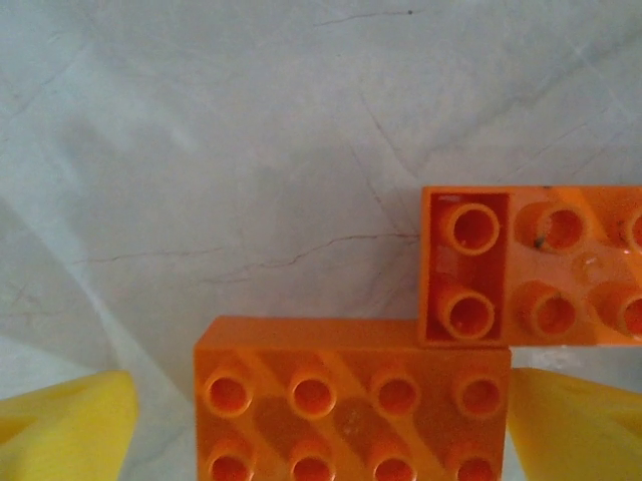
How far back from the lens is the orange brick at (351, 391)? 8 centimeters
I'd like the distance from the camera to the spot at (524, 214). 7 centimeters
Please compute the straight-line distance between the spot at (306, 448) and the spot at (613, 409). 6 centimeters
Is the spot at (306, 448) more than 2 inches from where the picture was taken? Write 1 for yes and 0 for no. 1
